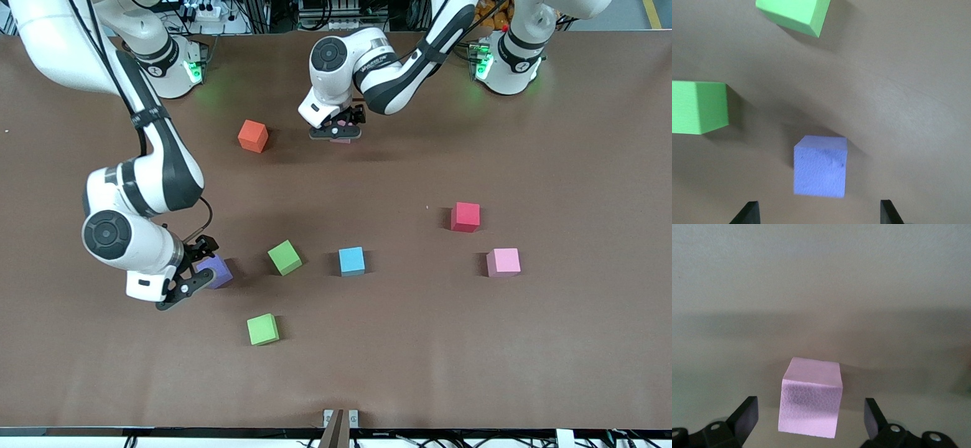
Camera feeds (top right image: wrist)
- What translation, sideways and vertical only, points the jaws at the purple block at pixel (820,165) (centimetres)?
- left by 0.4 cm, up by 1.1 cm
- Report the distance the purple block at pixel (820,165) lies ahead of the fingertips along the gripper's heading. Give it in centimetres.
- around 6.5 cm
